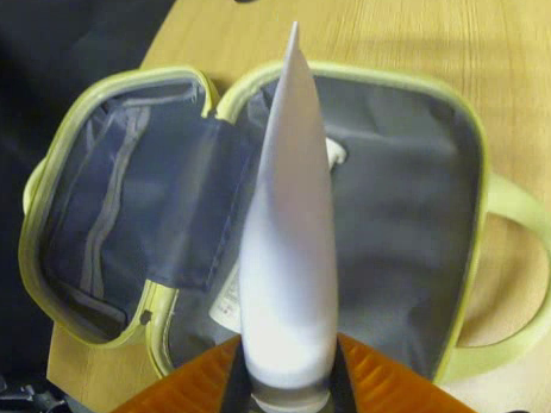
[request] Camera-to-point column 260, row 85 range?
A: 12.3 in B: 24.6 in
[reply] A
[request] Does point column 67, row 127 appear closer to the camera than point column 181, row 206 in this picture?
A: No B: Yes
[reply] A
[request] What's the camera depth reading for point column 157, row 348?
A: 3.9 in B: 6.1 in C: 9.7 in
[reply] C
[request] Report the depth value at point column 152, row 320.
A: 4.7 in B: 9.9 in
[reply] B
